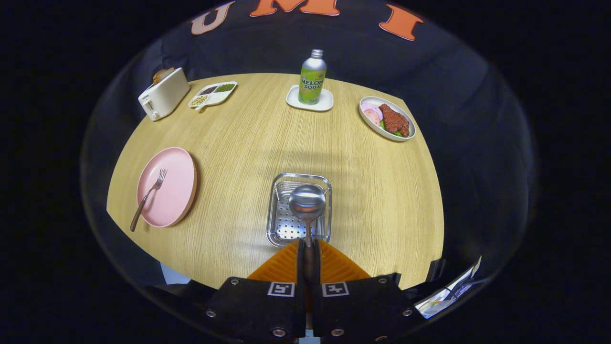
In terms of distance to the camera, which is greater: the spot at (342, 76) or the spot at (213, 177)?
The more distant is the spot at (342, 76).
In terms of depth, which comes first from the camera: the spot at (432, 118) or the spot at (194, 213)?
The spot at (194, 213), I think.
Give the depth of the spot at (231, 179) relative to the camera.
The depth is 0.292 meters.
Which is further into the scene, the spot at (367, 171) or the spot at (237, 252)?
The spot at (367, 171) sits farther back.
